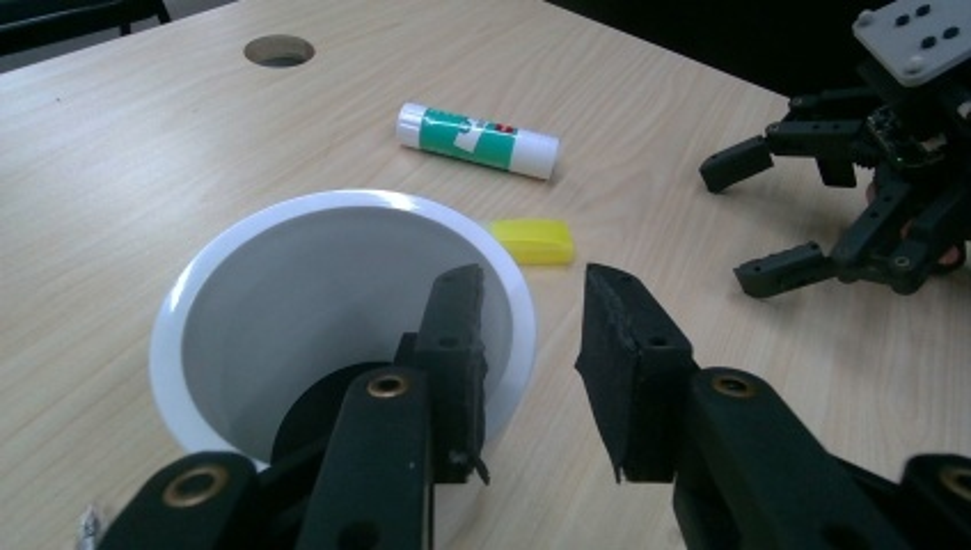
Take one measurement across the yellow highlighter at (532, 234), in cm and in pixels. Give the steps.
Physical span ≈ 2.4 cm
Opposite edges: (532, 218), (532, 264)
Span in the image = 264 - 218 = 46 px
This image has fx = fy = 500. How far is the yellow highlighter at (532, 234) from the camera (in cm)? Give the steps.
Distance from the camera = focal length × physical span / span in the image = 500 × 2.4 / 46 = 26.1 cm
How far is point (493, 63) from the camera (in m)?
0.398
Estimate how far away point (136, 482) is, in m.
0.175
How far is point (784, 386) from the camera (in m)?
0.237
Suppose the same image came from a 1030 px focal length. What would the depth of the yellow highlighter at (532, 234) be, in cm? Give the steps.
Distance from the camera = focal length × physical span / span in the image = 1030 × 2.4 / 46 = 53.7 cm
